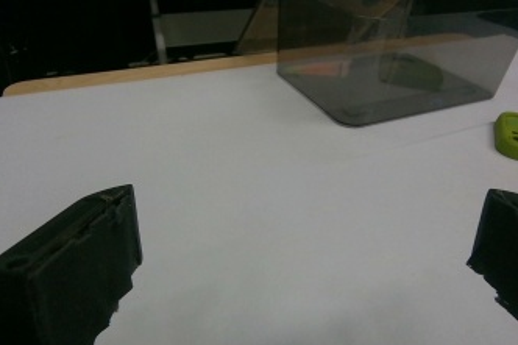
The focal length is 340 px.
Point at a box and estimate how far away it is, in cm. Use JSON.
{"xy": [386, 58], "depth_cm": 28.7}
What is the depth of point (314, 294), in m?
0.183
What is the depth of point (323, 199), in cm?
24.3
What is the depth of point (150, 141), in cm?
29.2
